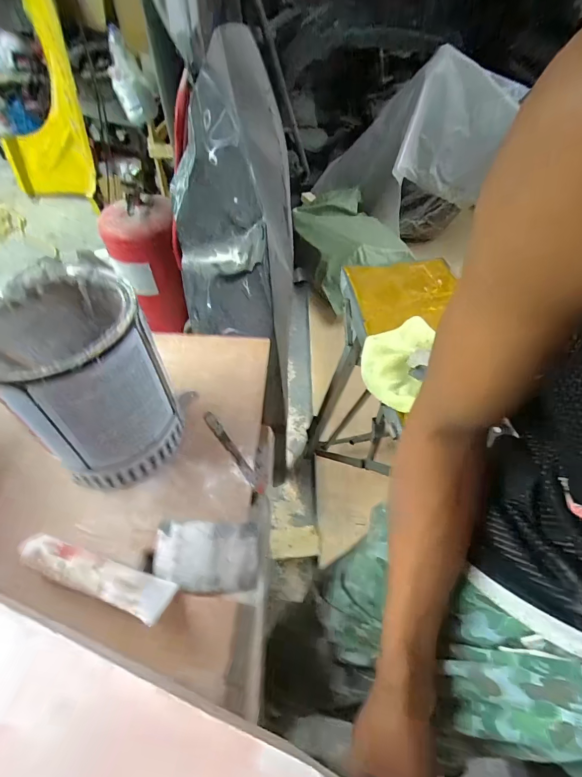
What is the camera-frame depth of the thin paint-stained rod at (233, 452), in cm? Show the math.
Edge pixels: (205, 412), (262, 492)
Physical size across the view: about 13.2 cm
Size in the image = sqrt((262 - 205)^2 + (492 - 412)^2) = 98 px
Focal length: about 390 px
Depth = focal length * physical size / size in the image = 390 * 13.2 / 98 = 52.5 cm
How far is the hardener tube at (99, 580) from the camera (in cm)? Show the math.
Edge pixels: (24, 541), (166, 608)
Physical size across the view: about 16.3 cm
Size in the image = sqrt((166 - 24)^2 + (608 - 541)^2) = 157 px
Depth = focal length * physical size / size in the image = 390 * 16.3 / 157 = 40.5 cm
